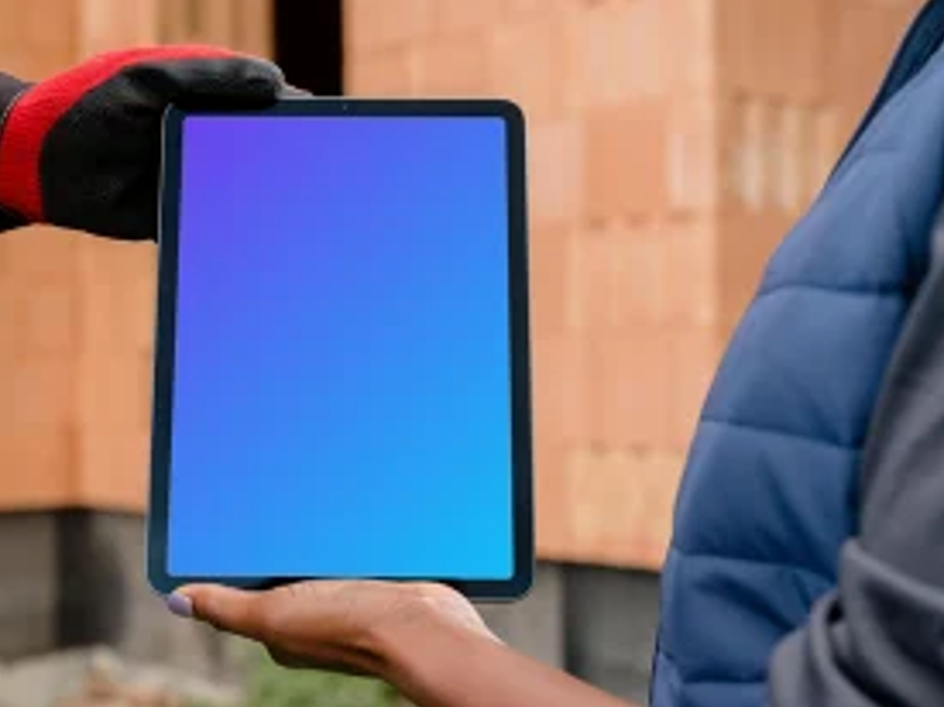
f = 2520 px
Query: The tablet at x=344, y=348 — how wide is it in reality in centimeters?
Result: Approx. 18 cm
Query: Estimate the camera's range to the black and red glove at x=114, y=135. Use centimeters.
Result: Approx. 134 cm
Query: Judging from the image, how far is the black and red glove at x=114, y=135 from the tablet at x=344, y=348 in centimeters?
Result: Approx. 19 cm
